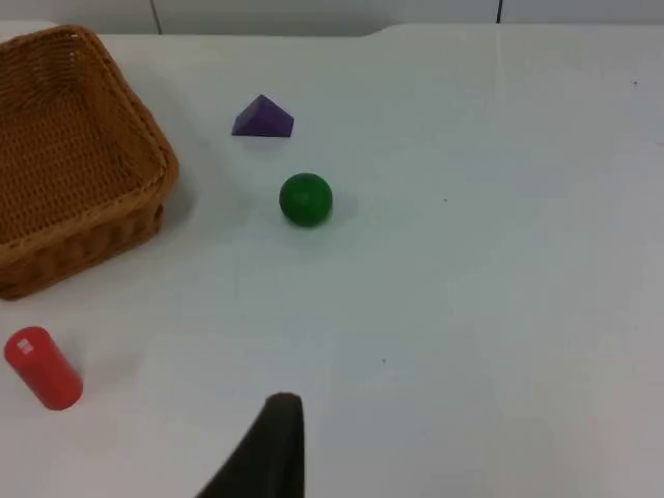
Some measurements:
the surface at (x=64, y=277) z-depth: 50.9 cm.
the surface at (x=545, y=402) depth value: 41.8 cm.
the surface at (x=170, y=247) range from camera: 52.8 cm.
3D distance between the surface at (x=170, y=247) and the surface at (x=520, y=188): 30.4 cm.
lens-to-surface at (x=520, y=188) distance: 55.2 cm.
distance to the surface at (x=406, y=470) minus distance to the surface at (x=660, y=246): -10.8 cm.
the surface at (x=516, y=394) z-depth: 42.3 cm.
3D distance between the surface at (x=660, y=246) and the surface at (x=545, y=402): 17.8 cm.
